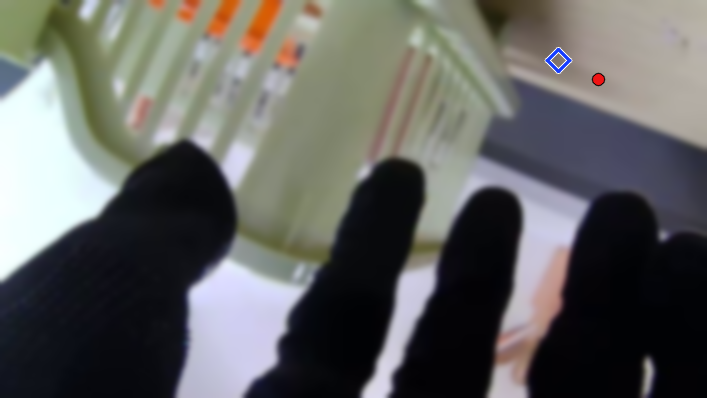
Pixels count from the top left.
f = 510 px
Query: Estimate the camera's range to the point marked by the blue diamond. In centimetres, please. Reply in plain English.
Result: It's roughly 42.0 centimeters from the lens.
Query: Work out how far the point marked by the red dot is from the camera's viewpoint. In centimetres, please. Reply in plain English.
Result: I'd say 41.9 centimeters.
